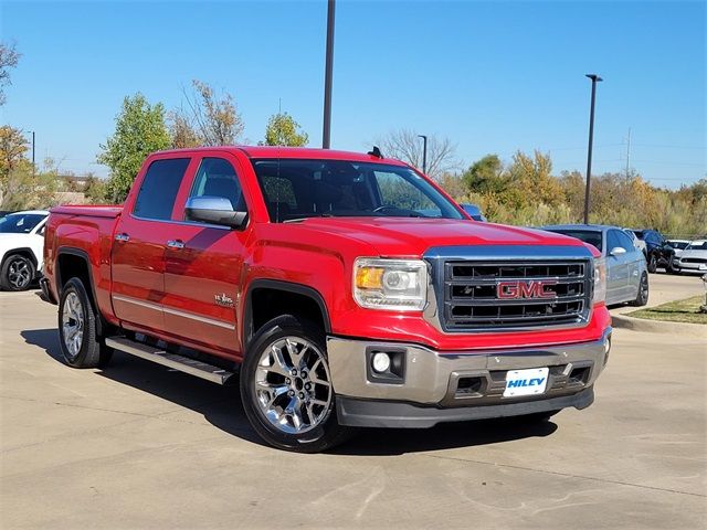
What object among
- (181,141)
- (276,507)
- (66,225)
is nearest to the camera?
(276,507)

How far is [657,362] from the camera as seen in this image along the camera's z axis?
9.49 m

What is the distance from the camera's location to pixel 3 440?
19.2ft

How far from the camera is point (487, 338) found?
517 centimetres

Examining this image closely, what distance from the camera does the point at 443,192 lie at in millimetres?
7211

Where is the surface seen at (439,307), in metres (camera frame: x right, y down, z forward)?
(0.49, 0.25, 5.09)

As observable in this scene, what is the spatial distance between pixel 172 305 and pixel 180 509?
247 centimetres

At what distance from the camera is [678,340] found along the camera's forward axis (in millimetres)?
11273

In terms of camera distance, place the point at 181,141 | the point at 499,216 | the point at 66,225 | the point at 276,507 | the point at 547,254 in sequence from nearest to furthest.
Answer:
the point at 276,507
the point at 547,254
the point at 66,225
the point at 181,141
the point at 499,216

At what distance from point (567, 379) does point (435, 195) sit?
7.09 ft

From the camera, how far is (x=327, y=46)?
15258mm

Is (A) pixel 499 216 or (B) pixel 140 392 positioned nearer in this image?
(B) pixel 140 392

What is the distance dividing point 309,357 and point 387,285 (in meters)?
0.81

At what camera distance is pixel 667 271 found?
3005 cm

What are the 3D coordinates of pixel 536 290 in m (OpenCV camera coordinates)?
(1.13, 0.16, 5.43)

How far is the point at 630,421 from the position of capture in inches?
263

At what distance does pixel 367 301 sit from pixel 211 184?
2182mm

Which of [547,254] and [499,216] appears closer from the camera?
[547,254]

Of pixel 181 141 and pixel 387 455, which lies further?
pixel 181 141

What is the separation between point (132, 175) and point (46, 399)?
32.8 meters

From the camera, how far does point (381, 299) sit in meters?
5.10

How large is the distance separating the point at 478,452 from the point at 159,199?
11.1 ft

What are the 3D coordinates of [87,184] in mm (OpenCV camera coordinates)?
(-18899, -5697, 62781)
